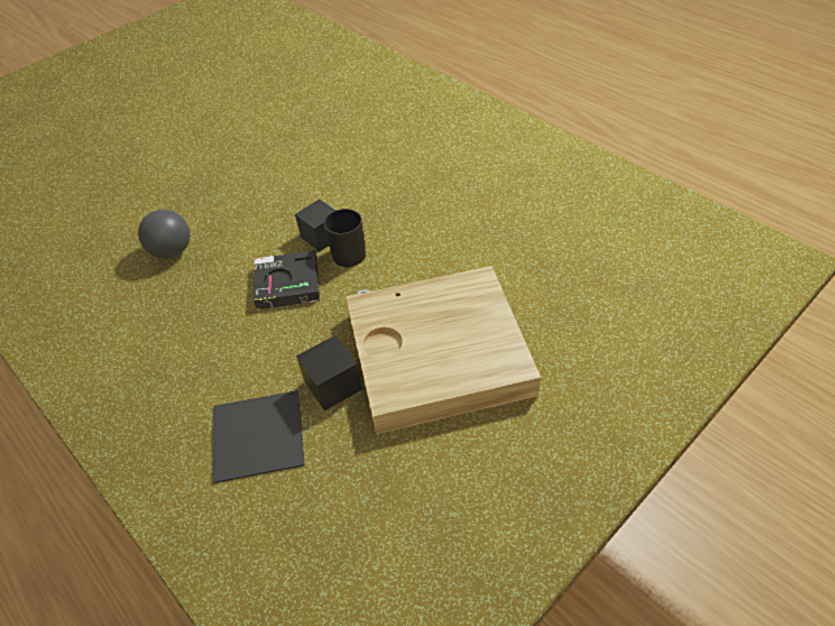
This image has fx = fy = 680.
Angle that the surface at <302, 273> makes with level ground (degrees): 0°
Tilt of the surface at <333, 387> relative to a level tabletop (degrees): 90°
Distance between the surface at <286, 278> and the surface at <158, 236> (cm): 18 cm
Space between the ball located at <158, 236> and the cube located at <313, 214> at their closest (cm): 15 cm
